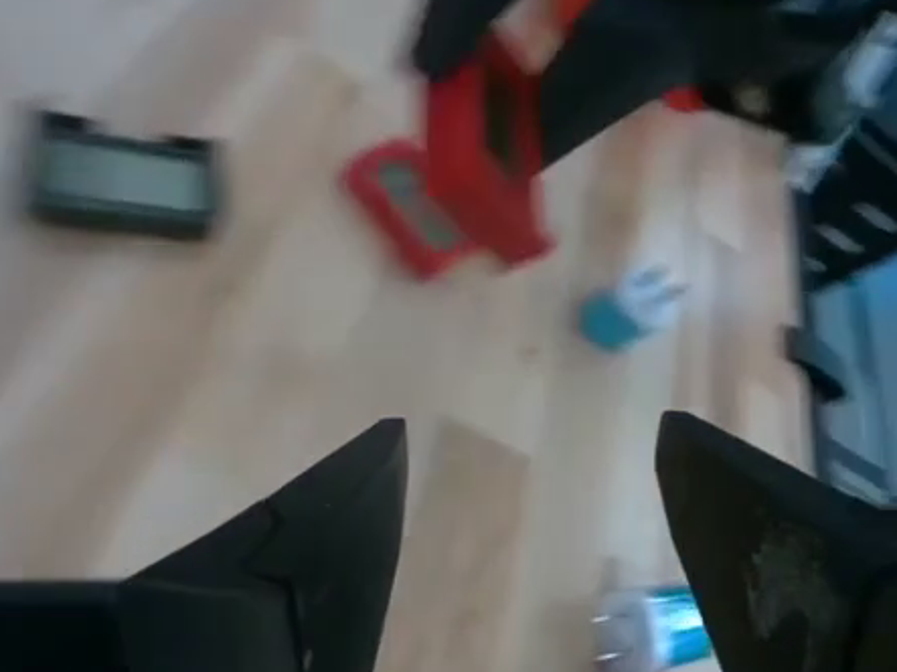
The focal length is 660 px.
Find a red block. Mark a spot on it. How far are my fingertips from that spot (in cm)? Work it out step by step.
Where the fingertips would meet: at (540, 438), depth ~ 11.0 cm
Red block: at (482, 118), depth ~ 14.1 cm
Ahead = object depth - fingertip depth = 14.1 - 11.0 = 3.1 cm
Right of the fingertips ~ -0.9 cm
Down from the fingertips ~ -6.3 cm
Distance = sqrt(ahead**2 + right**2 + down**2) = sqrt(3.1**2 + (-0.9)**2 + (-6.3)**2) = 7.1 cm
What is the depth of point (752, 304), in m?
0.42
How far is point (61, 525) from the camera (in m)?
0.18
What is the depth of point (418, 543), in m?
0.24
